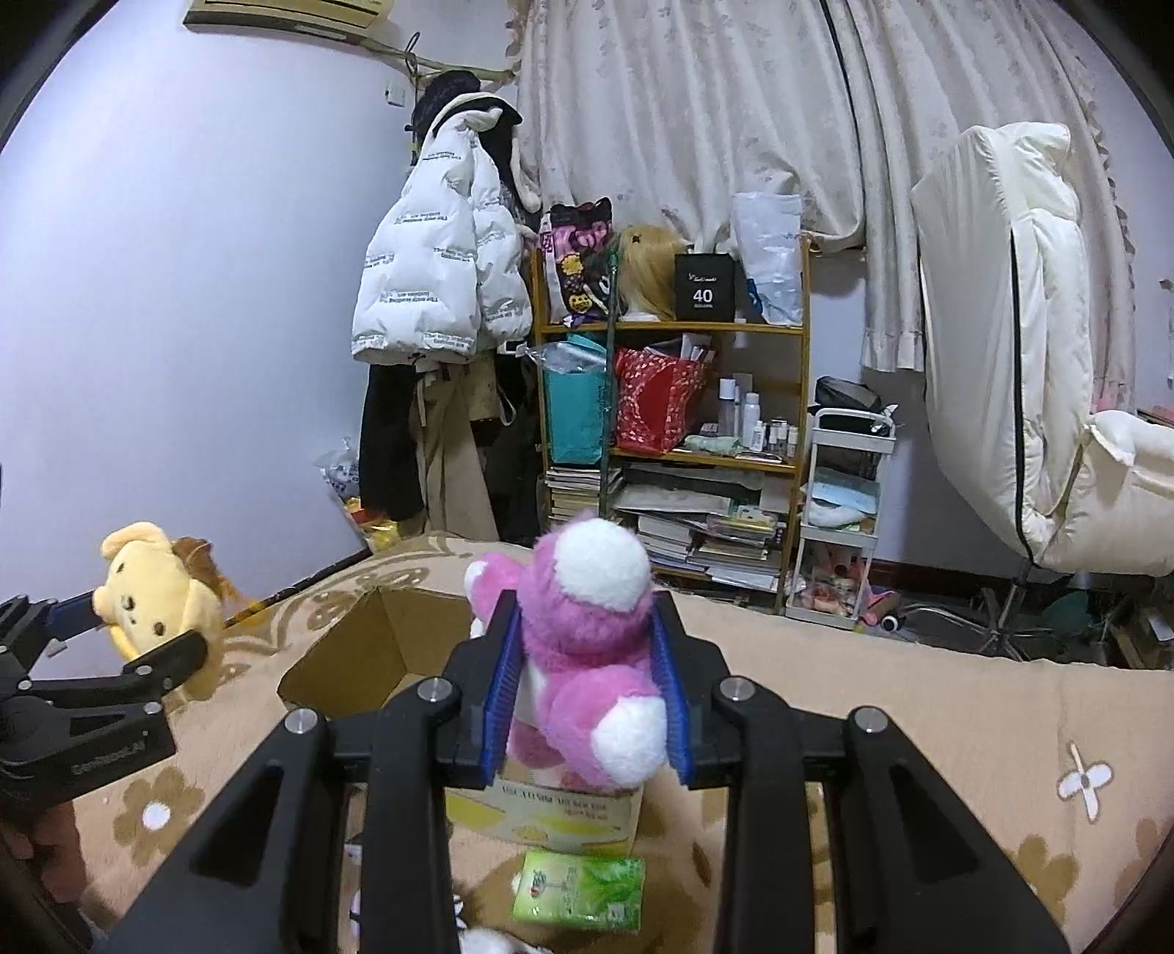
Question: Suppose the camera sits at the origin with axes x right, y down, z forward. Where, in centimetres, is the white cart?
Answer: 63.9, -11.7, 82.1

